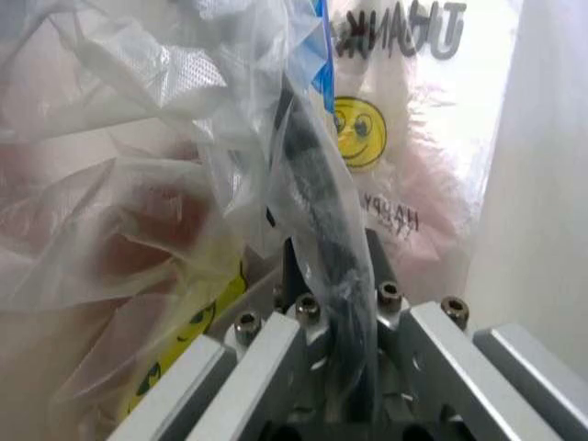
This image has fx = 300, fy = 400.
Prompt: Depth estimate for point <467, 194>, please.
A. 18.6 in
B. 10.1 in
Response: B. 10.1 in

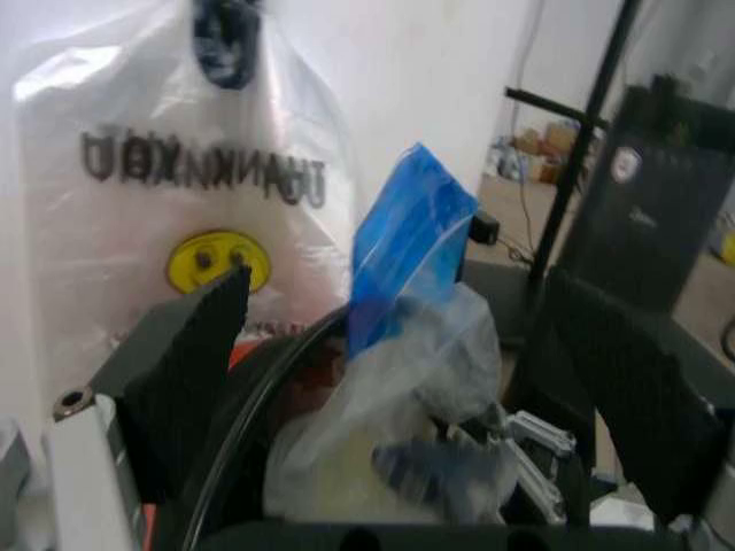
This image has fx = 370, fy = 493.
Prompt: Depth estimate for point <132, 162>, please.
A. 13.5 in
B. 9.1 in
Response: A. 13.5 in

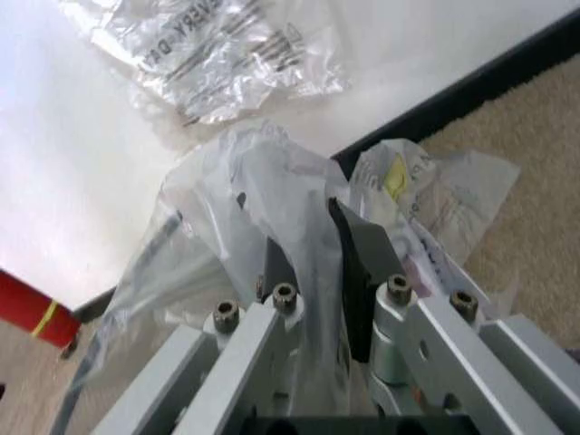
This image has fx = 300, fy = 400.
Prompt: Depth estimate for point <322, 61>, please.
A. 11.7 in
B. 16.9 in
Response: A. 11.7 in

